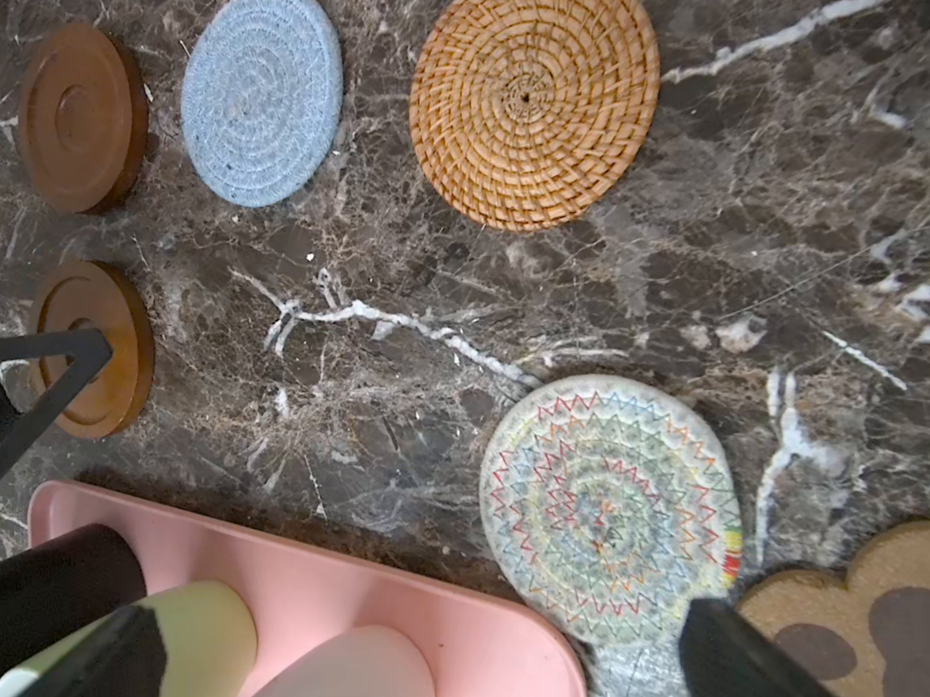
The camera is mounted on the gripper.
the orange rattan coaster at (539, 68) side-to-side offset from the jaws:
48 mm right.
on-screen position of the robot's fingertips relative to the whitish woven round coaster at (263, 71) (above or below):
Below.
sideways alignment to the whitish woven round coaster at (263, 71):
85 mm left.
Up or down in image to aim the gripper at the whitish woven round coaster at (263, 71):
Up.
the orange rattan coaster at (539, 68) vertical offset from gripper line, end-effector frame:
75 mm up.
